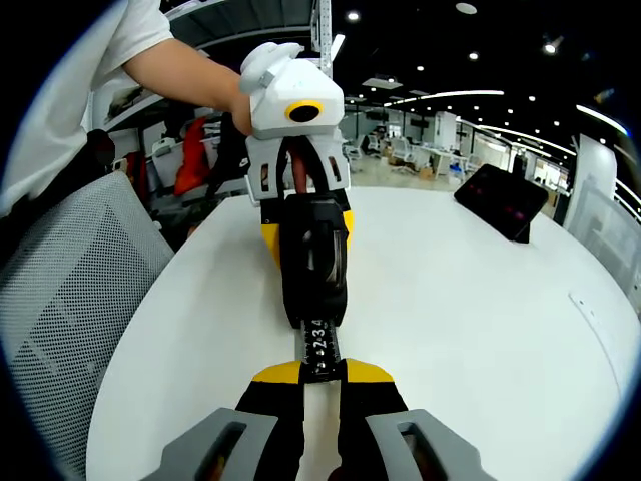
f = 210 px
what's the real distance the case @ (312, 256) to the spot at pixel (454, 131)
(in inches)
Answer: 236
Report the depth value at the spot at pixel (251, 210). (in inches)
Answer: 15
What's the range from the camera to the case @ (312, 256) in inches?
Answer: 5
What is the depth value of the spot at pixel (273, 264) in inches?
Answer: 9
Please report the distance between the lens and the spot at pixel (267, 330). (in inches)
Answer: 6
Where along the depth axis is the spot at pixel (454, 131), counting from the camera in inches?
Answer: 158
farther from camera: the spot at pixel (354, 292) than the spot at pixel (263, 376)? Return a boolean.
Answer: true
